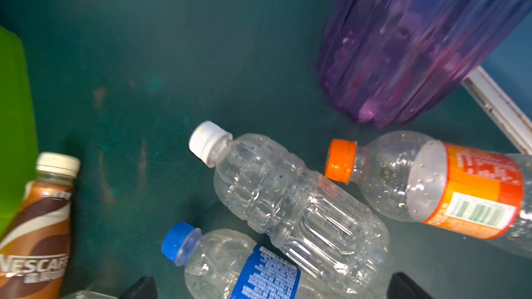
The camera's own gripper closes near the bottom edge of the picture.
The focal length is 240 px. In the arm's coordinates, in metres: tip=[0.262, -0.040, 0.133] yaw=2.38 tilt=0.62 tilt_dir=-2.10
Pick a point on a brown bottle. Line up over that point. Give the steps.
Brown bottle: pixel (16, 287)
Where the gripper would land: (278, 247)
Offset right in the image ≈ -0.224 m
Offset up in the image ≈ -0.040 m
Image right, in the arm's axes = (cos(yaw), sin(yaw)) = (cos(2.38), sin(2.38)) = (-0.724, 0.690)
Image up, in the arm's axes = (-sin(yaw), cos(yaw)) = (-0.690, -0.724)
Move = offset right · image right + offset up · image up = -0.224 · (-0.724, 0.690) + (-0.040) · (-0.690, -0.724) = (0.190, -0.126) m
Goal = tip + move = (0.262, -0.040) + (0.190, -0.126) = (0.452, -0.166) m
Length of the move = √(0.190² + (-0.126)²) = 0.228 m
Lined up before moving (within 0.02 m)? 0.228 ≥ 0.02, so no
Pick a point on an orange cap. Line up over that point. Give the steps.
Orange cap: pixel (341, 148)
Where the gripper would land: (278, 247)
Offset right in the image ≈ 0.047 m
Offset up in the image ≈ 0.065 m
Image right, in the arm's axes = (cos(yaw), sin(yaw)) = (cos(2.38), sin(2.38)) = (-0.724, 0.690)
Image up, in the arm's axes = (-sin(yaw), cos(yaw)) = (-0.690, -0.724)
Move = offset right · image right + offset up · image up = 0.047 · (-0.724, 0.690) + 0.065 · (-0.690, -0.724) = (-0.079, -0.015) m
Goal = tip + move = (0.262, -0.040) + (-0.079, -0.015) = (0.183, -0.055) m
Length of the move = √((-0.079)² + (-0.015)²) = 0.080 m
Lined up before moving (within 0.02 m)? 0.080 ≥ 0.02, so no
